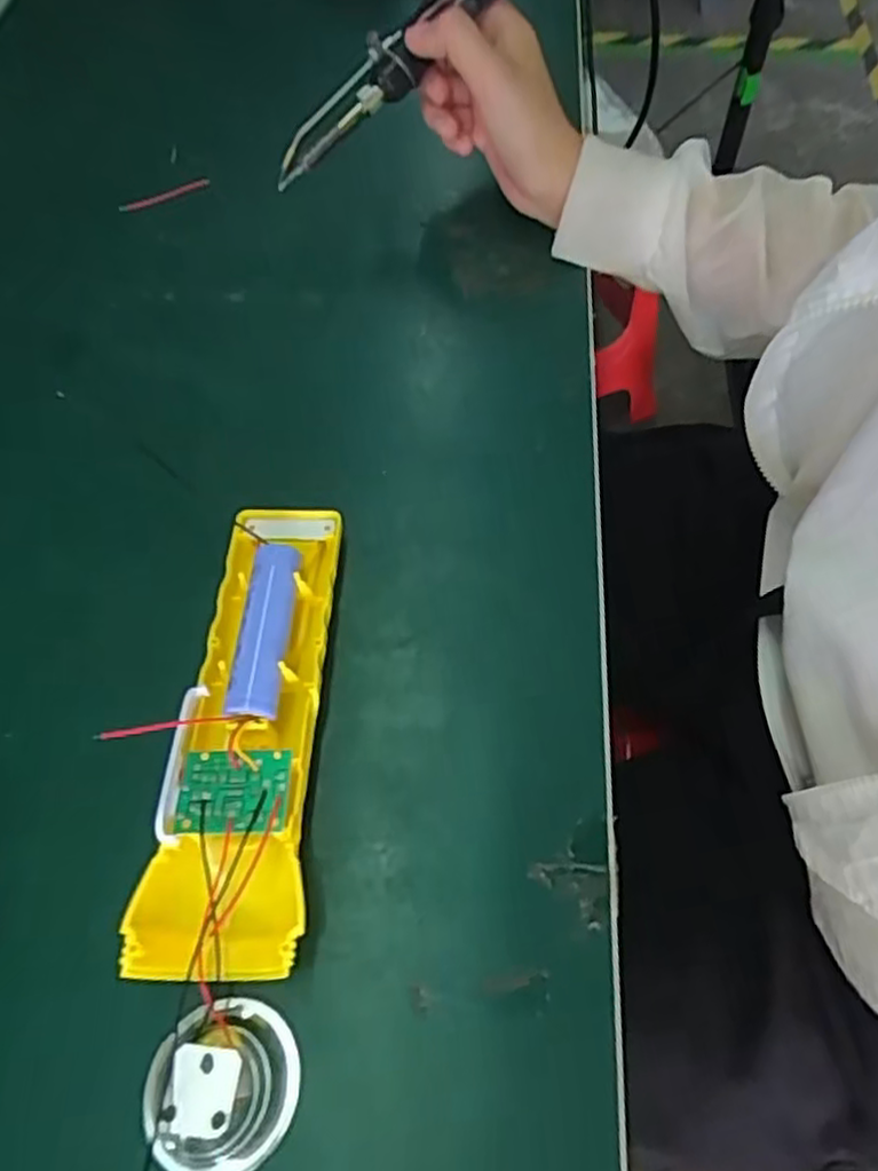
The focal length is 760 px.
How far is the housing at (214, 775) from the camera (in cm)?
27.2
